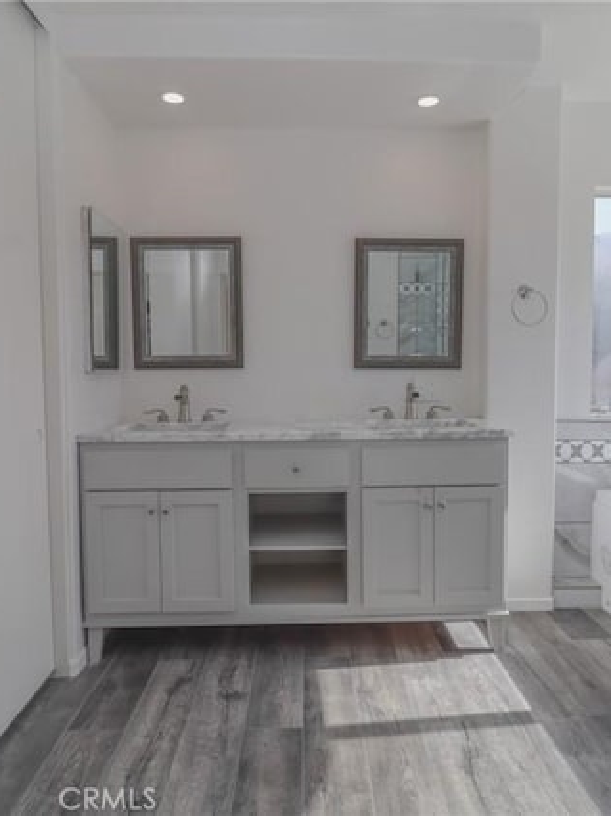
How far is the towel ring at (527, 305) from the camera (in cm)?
268.8
